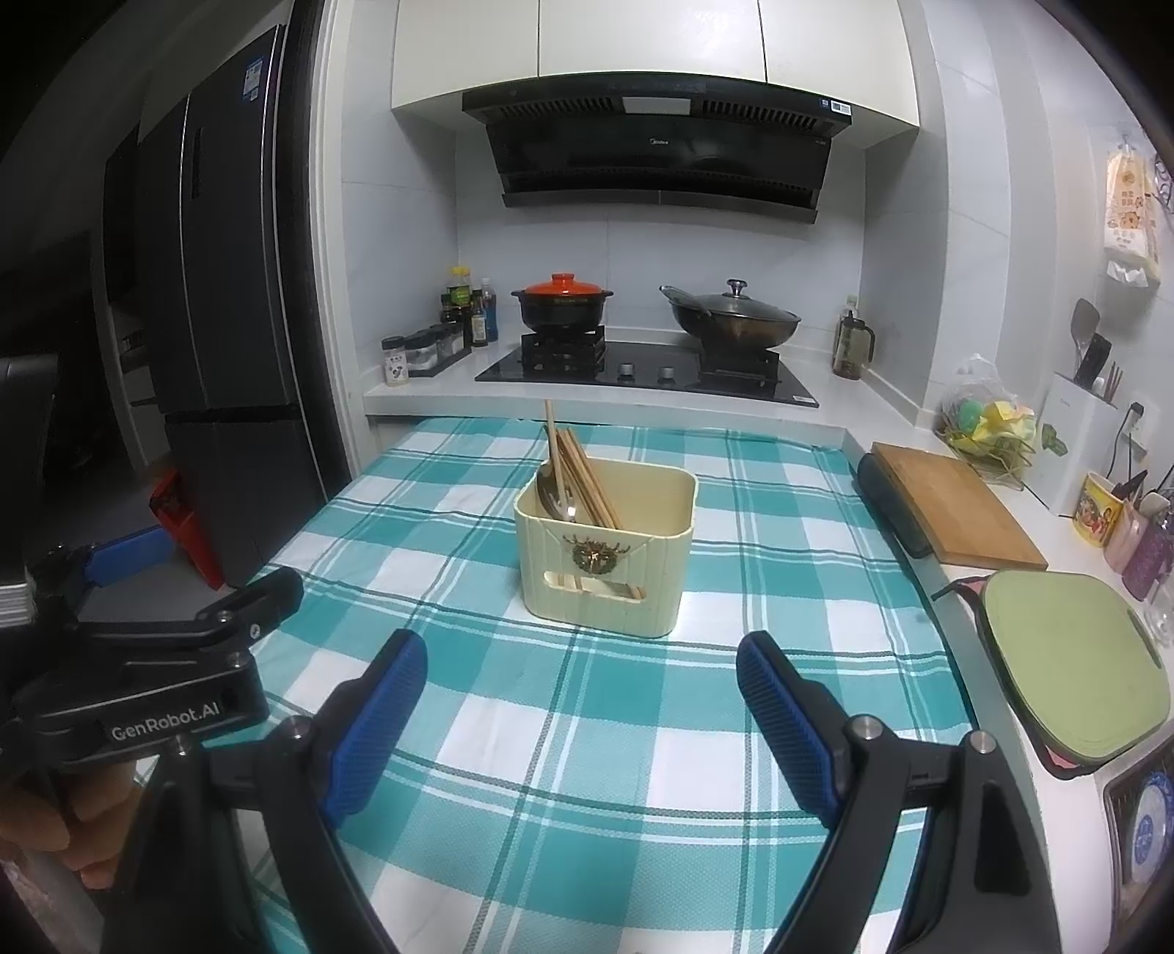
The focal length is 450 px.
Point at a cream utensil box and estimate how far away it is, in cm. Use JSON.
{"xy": [580, 571], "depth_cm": 40.2}
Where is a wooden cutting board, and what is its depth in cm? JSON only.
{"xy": [935, 478], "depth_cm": 53.8}
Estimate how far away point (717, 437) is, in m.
0.814
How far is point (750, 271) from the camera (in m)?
1.125
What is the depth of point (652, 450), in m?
0.766
